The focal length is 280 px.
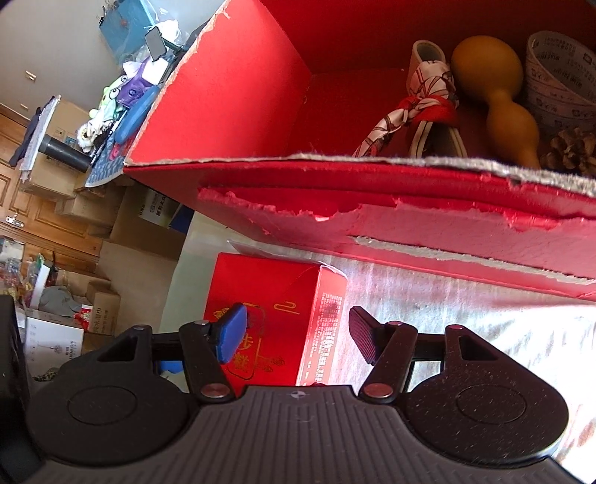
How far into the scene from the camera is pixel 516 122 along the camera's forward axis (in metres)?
0.120

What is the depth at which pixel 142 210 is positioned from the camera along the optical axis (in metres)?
1.100

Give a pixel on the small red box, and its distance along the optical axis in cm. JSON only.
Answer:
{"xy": [268, 283], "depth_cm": 15.8}

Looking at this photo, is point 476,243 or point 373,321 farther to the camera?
point 373,321

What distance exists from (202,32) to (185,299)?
0.229 metres

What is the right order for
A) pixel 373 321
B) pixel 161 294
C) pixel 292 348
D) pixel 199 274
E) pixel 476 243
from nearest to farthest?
pixel 476 243, pixel 373 321, pixel 292 348, pixel 199 274, pixel 161 294

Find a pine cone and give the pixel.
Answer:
(574, 153)

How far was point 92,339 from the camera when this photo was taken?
141.5 centimetres

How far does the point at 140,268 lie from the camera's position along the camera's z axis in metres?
1.617

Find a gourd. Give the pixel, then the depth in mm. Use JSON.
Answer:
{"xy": [495, 89], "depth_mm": 130}

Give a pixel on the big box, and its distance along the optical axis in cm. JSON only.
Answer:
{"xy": [231, 112], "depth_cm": 17.5}

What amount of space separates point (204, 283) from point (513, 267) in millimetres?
234

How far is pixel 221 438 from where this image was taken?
0.134 ft

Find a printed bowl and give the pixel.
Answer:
(559, 75)

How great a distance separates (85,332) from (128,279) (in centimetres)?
50.6

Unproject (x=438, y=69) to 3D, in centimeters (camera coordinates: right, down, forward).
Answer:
(9.1, -11.2, 14.0)

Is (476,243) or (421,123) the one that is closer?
(476,243)

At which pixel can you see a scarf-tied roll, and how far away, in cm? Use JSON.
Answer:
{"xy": [428, 108], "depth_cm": 13.8}

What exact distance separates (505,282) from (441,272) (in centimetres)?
3.9

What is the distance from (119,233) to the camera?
101.7 cm

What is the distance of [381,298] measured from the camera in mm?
167

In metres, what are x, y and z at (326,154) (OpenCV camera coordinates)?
(0.022, -0.071, 0.221)

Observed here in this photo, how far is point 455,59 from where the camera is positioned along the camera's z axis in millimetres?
143
